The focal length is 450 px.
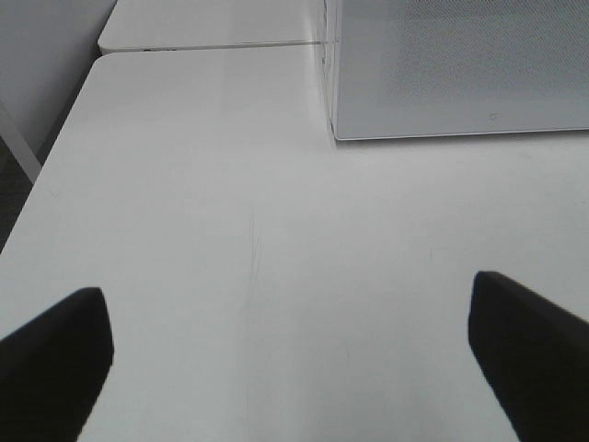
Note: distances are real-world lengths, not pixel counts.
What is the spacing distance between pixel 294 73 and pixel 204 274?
0.343m

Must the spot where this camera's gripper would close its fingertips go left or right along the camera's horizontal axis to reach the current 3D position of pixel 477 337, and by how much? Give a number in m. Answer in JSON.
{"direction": "right", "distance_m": 0.048}

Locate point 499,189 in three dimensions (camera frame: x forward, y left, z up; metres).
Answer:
(0.483, -0.218, 0.012)

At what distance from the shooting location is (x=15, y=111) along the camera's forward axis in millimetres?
569

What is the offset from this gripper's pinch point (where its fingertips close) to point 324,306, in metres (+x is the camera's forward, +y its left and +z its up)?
(0.284, -0.028, -0.062)

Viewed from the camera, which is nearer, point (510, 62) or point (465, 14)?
point (465, 14)

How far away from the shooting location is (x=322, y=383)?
35.9 centimetres

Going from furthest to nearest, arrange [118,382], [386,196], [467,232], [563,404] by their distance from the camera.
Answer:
[386,196], [467,232], [118,382], [563,404]

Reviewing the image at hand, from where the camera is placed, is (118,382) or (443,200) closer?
(118,382)

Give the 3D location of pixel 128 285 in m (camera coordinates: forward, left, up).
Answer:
(0.430, 0.155, -0.080)

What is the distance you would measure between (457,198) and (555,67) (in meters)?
0.161

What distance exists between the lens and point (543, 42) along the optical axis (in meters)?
0.442

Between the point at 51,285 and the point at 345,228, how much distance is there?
288 millimetres

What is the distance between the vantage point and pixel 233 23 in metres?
0.756

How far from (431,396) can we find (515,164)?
0.927ft

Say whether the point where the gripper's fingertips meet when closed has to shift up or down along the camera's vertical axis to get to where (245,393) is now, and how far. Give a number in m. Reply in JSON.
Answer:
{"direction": "down", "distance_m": 0.119}

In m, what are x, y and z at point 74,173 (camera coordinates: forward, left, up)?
(0.537, 0.256, 0.032)

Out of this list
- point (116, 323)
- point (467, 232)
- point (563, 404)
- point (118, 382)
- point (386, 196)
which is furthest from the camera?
point (386, 196)

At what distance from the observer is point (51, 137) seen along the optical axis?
2.098ft

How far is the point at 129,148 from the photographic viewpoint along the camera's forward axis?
561 millimetres

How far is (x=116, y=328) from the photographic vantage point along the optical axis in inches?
15.80

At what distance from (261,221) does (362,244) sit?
0.106 m

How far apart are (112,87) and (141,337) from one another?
399 mm

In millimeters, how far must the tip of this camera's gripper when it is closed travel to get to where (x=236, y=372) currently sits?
274

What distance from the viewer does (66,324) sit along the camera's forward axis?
99mm

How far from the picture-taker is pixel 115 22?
776mm

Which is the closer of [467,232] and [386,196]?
[467,232]
